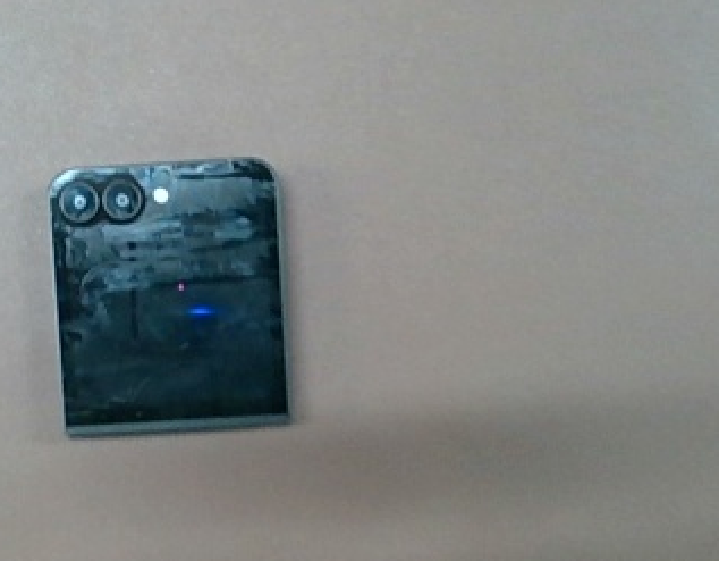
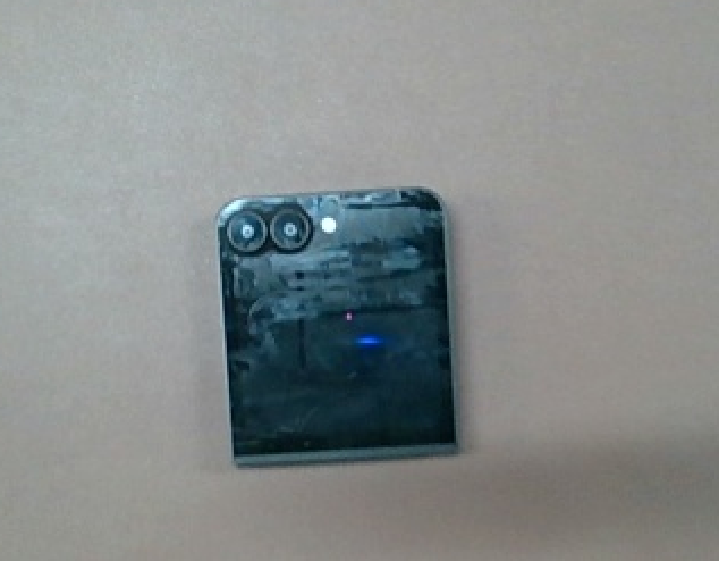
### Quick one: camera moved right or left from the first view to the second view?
Left.

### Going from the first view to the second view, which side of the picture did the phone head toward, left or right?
Right.

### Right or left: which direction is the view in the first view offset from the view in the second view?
Right.

